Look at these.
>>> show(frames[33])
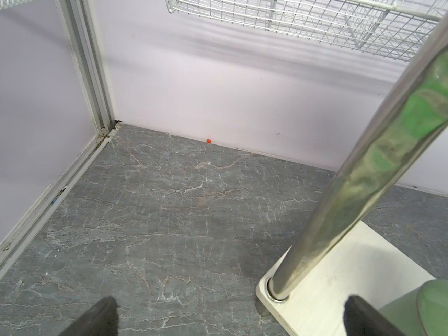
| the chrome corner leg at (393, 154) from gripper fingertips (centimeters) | 11.0 |
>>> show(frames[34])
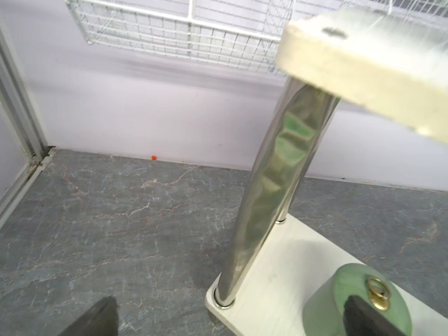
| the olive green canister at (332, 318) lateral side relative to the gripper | right |
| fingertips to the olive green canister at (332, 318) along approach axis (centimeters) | 8.8 |
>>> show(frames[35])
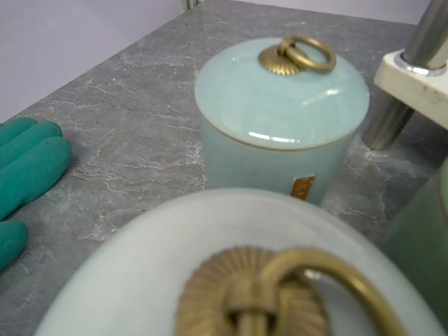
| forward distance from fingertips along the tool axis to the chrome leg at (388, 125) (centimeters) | 11.8 |
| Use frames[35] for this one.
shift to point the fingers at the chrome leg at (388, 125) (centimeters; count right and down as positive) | [+12.8, -4.1] |
